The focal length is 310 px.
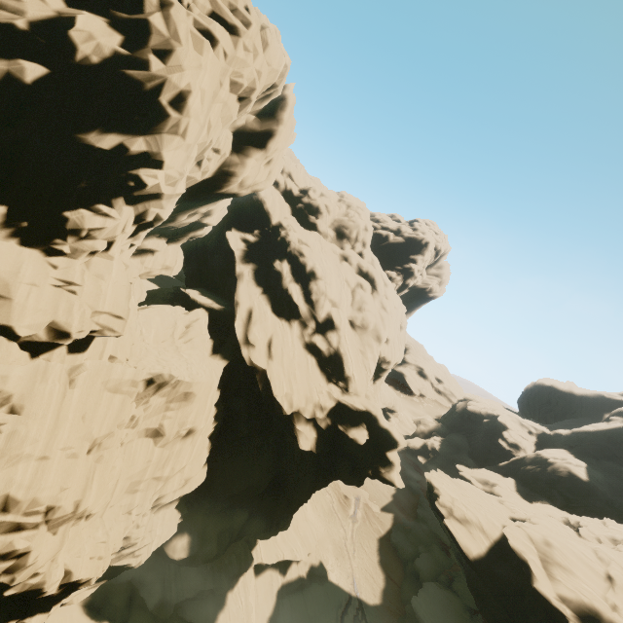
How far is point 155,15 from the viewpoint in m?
13.1

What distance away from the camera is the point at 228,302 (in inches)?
1273

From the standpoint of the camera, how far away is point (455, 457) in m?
61.8

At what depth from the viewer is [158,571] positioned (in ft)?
81.6

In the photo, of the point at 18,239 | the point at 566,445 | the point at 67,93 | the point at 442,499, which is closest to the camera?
the point at 67,93

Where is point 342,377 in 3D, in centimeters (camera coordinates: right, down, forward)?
(308, 659, 3125)

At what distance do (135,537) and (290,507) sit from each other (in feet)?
44.1

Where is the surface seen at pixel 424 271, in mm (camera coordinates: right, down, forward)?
(24142, -8600, 66312)

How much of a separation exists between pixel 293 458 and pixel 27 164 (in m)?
27.7

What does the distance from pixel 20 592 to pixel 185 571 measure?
15930mm

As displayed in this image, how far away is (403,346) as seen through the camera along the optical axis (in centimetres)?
4388

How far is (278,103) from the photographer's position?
23.1 m

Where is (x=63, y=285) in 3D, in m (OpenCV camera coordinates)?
(-11.06, -1.15, 13.91)

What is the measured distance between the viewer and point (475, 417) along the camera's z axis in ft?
235

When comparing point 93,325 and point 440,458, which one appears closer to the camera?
point 93,325

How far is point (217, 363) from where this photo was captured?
84.0ft

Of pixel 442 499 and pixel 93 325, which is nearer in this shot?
pixel 93 325

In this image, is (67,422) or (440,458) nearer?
(67,422)

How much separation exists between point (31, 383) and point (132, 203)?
29.1ft

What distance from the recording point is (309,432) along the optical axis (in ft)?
90.4

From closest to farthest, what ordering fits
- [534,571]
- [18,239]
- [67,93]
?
[67,93] → [18,239] → [534,571]

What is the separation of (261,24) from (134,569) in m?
37.8

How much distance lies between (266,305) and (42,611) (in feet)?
78.6
